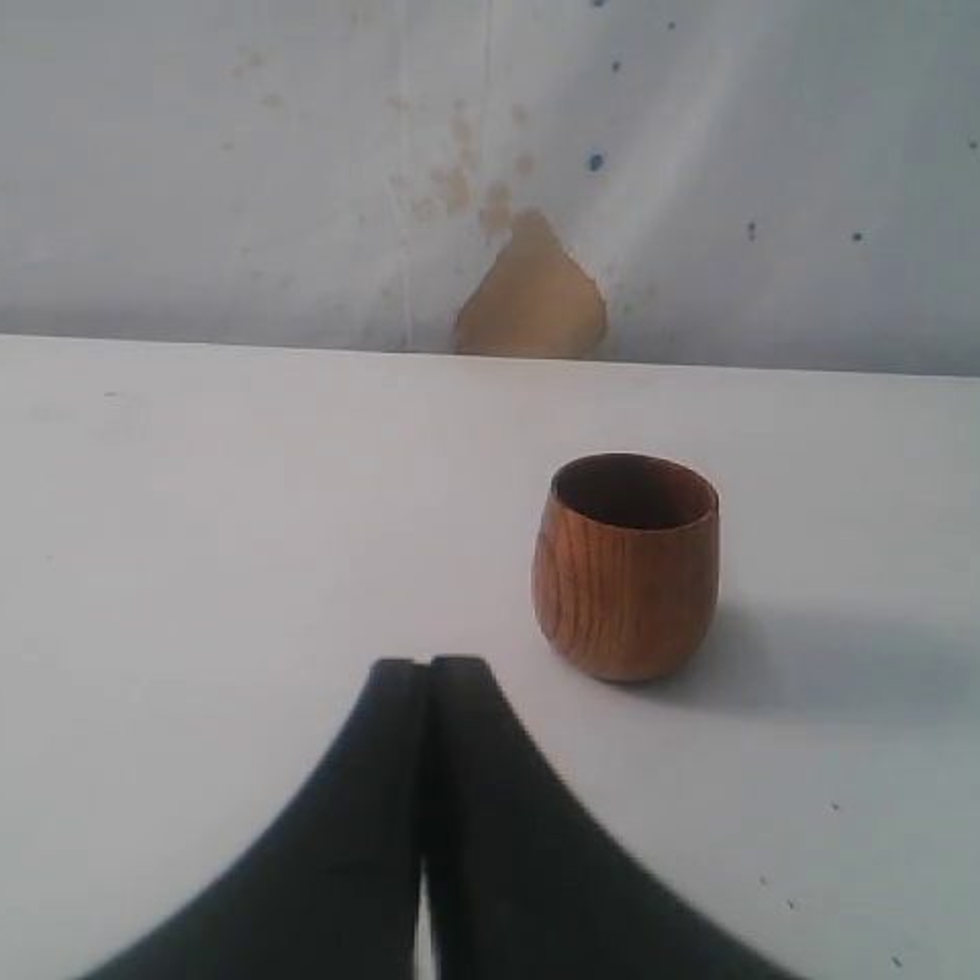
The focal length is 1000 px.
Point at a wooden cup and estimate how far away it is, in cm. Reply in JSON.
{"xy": [625, 564], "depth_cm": 38.1}
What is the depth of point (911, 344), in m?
0.73
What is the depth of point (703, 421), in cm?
64.8
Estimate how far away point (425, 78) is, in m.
0.68
